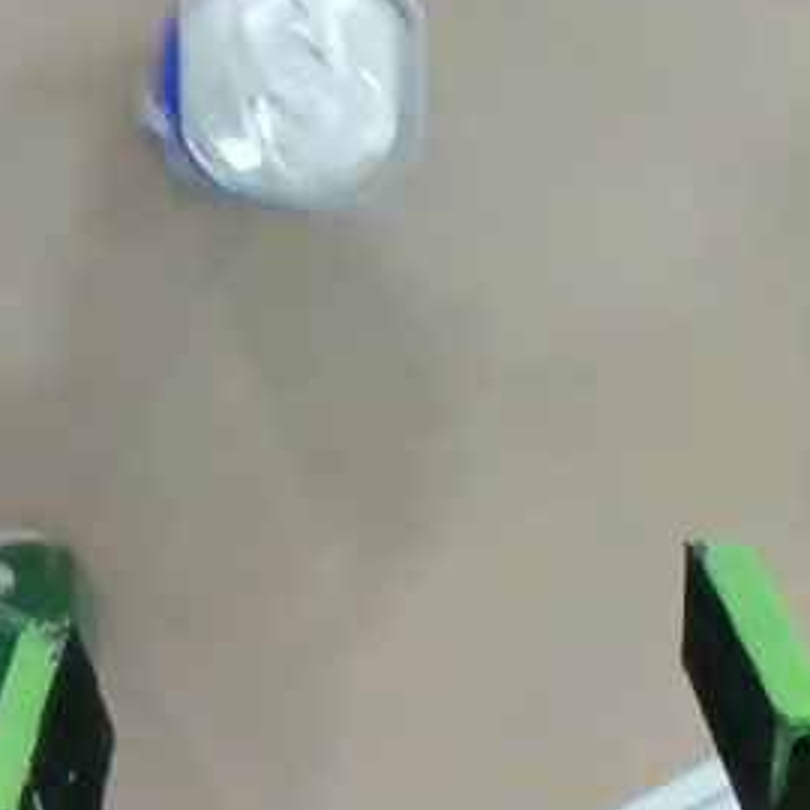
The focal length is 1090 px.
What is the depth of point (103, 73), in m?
0.323
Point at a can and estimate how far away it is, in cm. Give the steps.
Position in the image: (286, 82)
Opposite edges: (165, 30), (421, 116)
Apparent size = sqrt((421 - 165)**2 + (116 - 30)**2) = 270 px
Physical size ~ 5.4 cm
Distance from the camera = focal length * physical size / apparent size = 1090 * 5.4 / 270 = 21.8 cm
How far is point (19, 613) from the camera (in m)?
0.272
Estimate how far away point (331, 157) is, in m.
0.210
